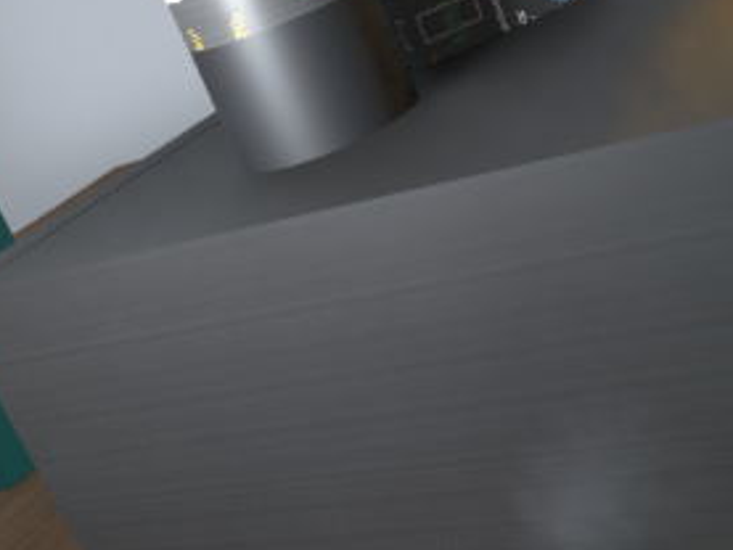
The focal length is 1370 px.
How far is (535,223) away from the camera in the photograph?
1.053 feet

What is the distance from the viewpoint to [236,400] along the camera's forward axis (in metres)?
0.394

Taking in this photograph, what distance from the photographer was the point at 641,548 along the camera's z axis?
0.351 metres

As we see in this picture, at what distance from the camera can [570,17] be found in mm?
457

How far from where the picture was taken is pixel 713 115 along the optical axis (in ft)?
0.961

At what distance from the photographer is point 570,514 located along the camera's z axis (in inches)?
14.06

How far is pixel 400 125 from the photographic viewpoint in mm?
404

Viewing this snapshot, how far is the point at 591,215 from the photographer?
313mm
